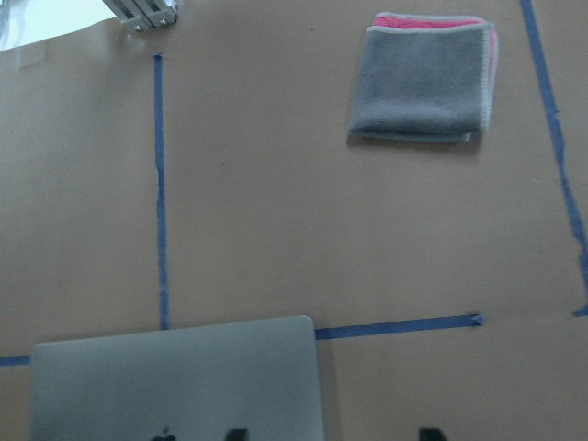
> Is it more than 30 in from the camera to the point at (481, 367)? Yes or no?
No
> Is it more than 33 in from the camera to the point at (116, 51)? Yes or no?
No
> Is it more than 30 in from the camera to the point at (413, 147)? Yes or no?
No
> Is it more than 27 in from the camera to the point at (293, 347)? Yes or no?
No
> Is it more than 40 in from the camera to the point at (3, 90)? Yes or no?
No
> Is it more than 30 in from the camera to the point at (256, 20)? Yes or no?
No
